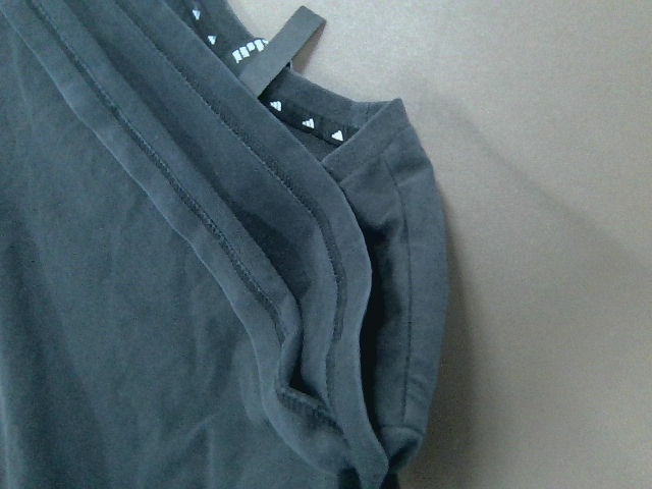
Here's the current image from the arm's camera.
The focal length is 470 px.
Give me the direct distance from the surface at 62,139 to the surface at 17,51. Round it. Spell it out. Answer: six centimetres
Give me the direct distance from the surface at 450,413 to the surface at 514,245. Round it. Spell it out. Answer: eight centimetres
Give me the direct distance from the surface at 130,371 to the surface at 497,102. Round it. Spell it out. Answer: twenty-two centimetres
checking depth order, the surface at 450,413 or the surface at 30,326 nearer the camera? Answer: the surface at 450,413
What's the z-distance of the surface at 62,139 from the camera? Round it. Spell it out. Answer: twenty-six centimetres
